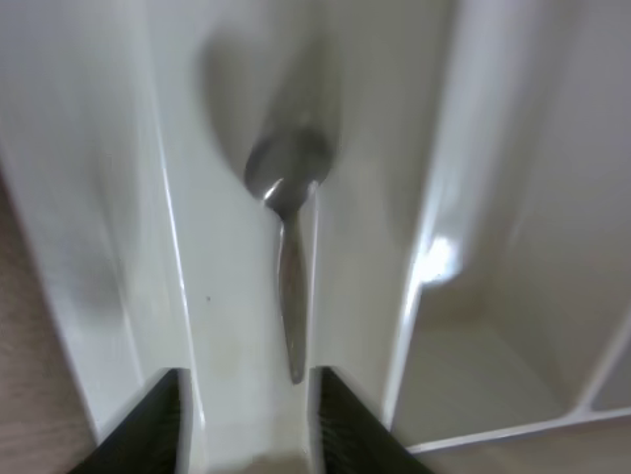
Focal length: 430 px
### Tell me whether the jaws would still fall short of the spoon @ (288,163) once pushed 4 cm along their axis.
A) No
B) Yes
B)

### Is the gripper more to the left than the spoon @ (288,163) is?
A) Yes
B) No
A)

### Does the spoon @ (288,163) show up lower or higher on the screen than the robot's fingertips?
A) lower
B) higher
B)

